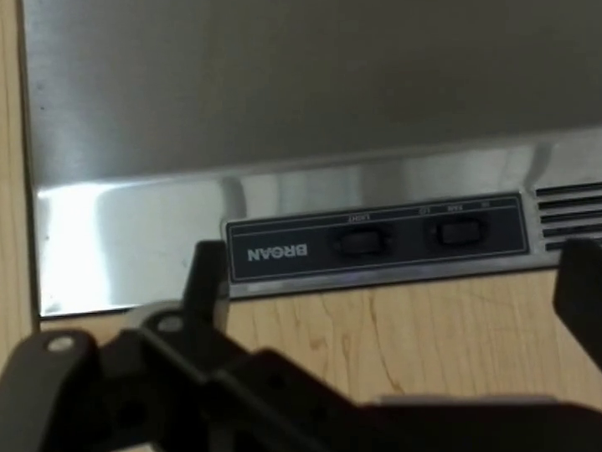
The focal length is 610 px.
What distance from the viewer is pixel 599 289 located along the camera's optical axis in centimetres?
14.4

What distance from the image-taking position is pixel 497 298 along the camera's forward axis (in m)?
0.297

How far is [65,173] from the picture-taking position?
297mm

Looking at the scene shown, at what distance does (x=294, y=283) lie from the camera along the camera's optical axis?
0.982 ft

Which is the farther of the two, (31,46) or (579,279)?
(31,46)

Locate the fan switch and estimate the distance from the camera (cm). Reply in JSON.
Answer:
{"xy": [460, 232], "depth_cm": 29.4}

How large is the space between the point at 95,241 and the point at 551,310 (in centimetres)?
22.4

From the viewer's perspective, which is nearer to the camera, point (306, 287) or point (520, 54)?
point (520, 54)

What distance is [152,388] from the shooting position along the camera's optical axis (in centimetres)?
11.3

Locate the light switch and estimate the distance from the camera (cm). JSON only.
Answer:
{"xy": [362, 241], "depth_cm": 29.9}

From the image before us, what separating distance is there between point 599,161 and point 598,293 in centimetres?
17.8

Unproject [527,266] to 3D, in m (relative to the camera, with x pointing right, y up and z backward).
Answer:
(0.107, -0.019, -0.295)

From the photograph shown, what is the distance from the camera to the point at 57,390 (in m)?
0.094

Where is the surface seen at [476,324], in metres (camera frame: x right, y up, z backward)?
(0.083, -0.047, -0.297)

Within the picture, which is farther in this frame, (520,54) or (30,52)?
(520,54)

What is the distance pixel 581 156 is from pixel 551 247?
47 mm

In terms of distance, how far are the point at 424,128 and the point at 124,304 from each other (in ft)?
0.555

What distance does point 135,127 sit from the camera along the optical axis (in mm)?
270

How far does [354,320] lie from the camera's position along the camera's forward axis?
0.299m
